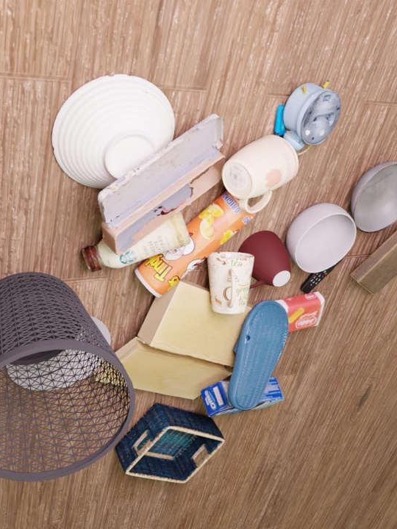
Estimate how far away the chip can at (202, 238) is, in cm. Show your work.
Opposite edges: (143, 286), (238, 205)
Physical span across the line of sight ≈ 20.5 cm
Span in the image = √((238 - 143)² + (286 - 205)²) = 125 px
Focal length ≈ 670 px
Depth = focal length · physical span / span in the image = 670 · 20.5 / 125 = 109.9 cm
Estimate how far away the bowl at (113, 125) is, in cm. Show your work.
Opposite edges: (58, 165), (162, 91)
Physical span across the line of sight ≈ 17.5 cm
Span in the image = √((162 - 58)² + (165 - 91)²) = 128 px
Depth = focal length · physical span / span in the image = 670 · 17.5 / 128 = 91.6 cm
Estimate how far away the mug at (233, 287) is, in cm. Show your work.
Opposite edges: (230, 251), (230, 314)
Physical span across the line of sight ≈ 10.7 cm
Span in the image = 314 - 251 = 63 px
Depth = focal length · physical span / span in the image = 670 · 10.7 / 63 = 113.8 cm
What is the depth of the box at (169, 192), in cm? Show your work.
Opposite edges: (102, 229), (223, 140)
Physical span across the line of sight ≈ 21.5 cm
Span in the image = √((223 - 102)² + (229 - 140)²) = 150 px
Depth = focal length · physical span / span in the image = 670 · 21.5 / 150 = 96.0 cm
